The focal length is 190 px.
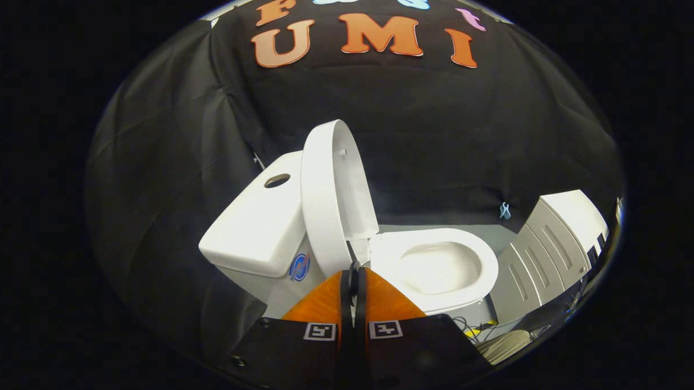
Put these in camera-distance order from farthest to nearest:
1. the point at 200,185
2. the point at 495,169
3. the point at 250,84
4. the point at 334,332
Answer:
the point at 495,169, the point at 250,84, the point at 200,185, the point at 334,332

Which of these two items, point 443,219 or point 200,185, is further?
point 443,219

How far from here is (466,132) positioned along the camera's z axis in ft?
2.587

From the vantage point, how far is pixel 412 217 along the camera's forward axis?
1200 mm

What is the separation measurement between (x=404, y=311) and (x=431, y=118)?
94.9 cm

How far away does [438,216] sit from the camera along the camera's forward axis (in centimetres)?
118.1

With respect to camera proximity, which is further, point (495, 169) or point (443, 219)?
point (443, 219)

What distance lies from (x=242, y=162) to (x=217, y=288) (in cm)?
74.8

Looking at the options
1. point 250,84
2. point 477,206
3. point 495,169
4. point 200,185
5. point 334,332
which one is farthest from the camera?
point 477,206

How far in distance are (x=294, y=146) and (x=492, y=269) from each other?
3.589ft

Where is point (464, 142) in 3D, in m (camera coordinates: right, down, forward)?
(0.635, -0.331, 0.828)

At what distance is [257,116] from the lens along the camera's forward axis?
2.802ft

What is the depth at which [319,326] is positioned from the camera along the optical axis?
6.2 cm

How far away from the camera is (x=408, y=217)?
120.2cm

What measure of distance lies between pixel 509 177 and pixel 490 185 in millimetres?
180

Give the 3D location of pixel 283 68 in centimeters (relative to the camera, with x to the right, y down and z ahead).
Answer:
(-32.2, -71.9, 66.9)

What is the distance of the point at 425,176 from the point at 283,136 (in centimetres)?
83.6

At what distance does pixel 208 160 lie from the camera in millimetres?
662

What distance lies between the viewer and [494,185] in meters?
0.956

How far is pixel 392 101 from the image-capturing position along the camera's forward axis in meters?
0.755

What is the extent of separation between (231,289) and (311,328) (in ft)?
3.283

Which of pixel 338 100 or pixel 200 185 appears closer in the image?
pixel 200 185

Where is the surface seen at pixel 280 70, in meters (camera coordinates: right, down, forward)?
(-0.334, -0.709, 0.678)
